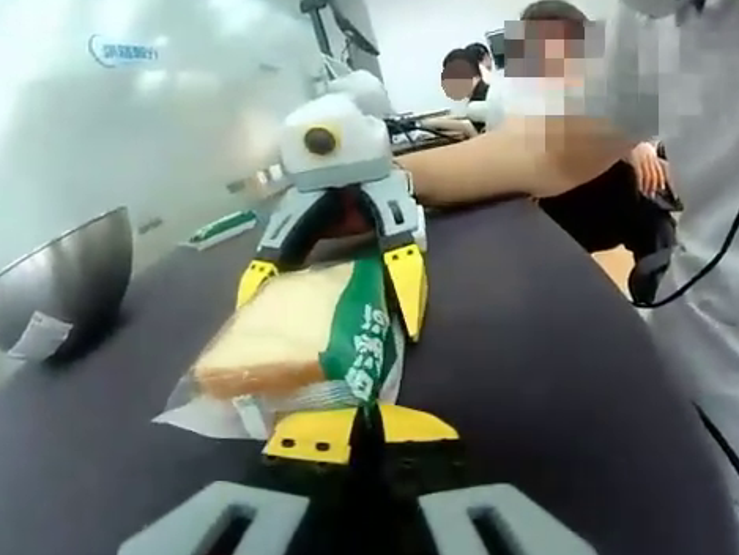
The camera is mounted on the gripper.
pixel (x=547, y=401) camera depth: 115 mm
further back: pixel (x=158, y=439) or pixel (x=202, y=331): pixel (x=202, y=331)
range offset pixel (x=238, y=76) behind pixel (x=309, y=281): 824 mm
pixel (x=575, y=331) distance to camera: 143 mm
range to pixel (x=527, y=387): 126 mm
